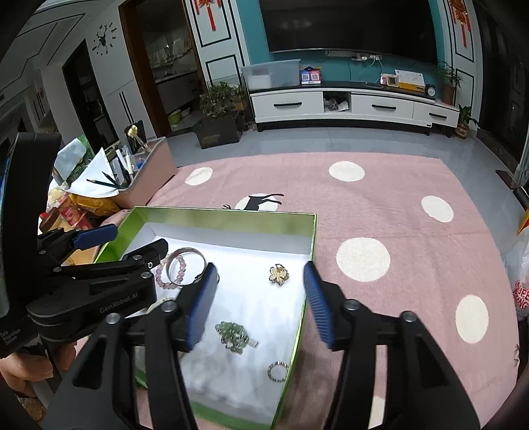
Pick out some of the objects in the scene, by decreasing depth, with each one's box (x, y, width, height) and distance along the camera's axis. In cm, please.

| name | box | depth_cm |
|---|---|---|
| green potted plant | [193, 82, 47, 67] | 160.4 |
| clear plastic bin | [242, 59, 59, 32] | 136.4 |
| white TV cabinet | [250, 82, 209, 54] | 128.9 |
| green white box | [97, 207, 219, 223] | 26.4 |

